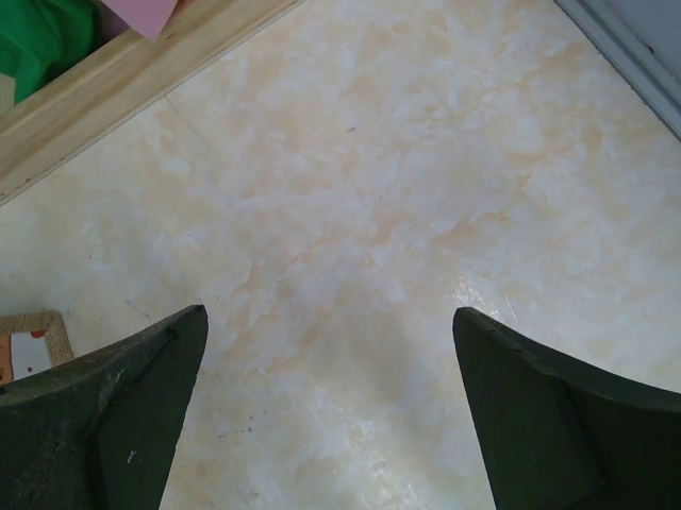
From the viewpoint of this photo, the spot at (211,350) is 29.0 centimeters away.
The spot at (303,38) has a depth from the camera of 31.7 centimeters.
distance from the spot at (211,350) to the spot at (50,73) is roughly 21.5 centimeters
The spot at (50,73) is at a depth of 27.5 centimeters.
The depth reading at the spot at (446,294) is 27.3 centimeters.
